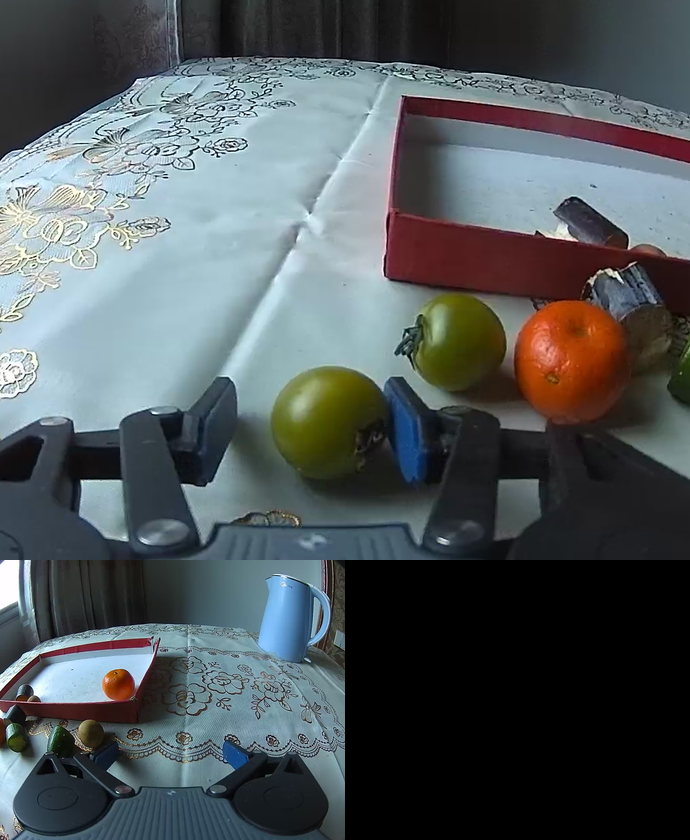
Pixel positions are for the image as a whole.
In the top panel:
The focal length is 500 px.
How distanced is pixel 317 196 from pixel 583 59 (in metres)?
1.102

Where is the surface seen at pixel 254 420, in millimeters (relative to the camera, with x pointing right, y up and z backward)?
(-30, -48, -165)

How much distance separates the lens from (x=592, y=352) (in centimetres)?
15.4

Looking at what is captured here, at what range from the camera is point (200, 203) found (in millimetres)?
289

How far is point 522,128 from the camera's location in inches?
14.05

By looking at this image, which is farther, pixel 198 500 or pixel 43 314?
pixel 43 314

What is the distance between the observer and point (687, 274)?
0.197m

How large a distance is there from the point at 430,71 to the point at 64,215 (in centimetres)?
47.6

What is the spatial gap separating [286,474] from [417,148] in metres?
0.272

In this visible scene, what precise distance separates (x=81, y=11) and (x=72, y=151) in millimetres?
477

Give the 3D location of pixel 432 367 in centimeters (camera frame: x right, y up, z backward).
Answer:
(3.0, -3.0, -16.9)

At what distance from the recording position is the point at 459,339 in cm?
16.6

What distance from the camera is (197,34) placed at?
655mm

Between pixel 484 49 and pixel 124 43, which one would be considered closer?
pixel 124 43

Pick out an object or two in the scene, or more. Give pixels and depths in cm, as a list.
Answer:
- red tray [515, 264]: 21.3 cm

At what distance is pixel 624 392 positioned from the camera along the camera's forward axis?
0.177m

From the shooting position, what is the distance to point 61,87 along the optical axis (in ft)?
2.202

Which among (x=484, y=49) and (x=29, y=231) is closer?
(x=29, y=231)
